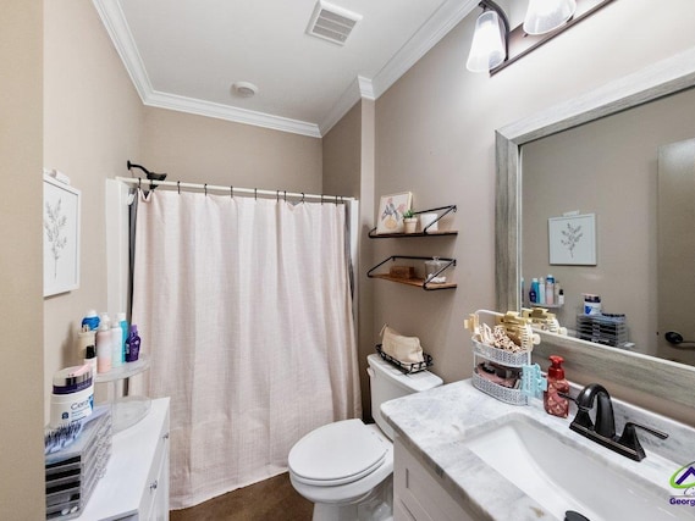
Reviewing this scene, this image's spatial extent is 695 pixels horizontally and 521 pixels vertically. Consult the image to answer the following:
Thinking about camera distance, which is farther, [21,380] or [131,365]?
[131,365]

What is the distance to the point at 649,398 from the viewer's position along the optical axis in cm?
76

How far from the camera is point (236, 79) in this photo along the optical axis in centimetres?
183

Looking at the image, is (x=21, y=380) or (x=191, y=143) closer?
(x=21, y=380)

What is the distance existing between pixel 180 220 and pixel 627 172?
1.85 metres

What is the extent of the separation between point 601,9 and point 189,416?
7.68 feet

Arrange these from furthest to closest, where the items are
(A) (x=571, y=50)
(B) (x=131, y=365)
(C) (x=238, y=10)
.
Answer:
(C) (x=238, y=10), (B) (x=131, y=365), (A) (x=571, y=50)

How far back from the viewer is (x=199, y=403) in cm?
155

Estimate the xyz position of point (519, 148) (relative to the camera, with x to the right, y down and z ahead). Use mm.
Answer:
(628, -411, 1058)

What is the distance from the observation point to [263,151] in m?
2.34

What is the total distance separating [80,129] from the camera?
3.51 feet

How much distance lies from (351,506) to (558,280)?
50.4 inches

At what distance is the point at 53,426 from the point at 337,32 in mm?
1878

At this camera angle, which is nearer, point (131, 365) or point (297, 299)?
point (131, 365)

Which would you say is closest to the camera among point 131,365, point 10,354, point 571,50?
point 10,354

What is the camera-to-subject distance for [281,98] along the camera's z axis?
6.70ft

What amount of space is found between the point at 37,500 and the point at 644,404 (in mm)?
1352

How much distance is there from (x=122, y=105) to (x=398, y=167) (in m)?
1.57

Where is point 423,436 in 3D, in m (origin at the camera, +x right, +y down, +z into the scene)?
(0.20, 0.48, 0.78)

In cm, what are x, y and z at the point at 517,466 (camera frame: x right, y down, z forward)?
(49, 59, 83)

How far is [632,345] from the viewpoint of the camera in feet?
2.60

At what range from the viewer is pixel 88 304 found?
3.90ft

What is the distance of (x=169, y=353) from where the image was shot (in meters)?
1.51
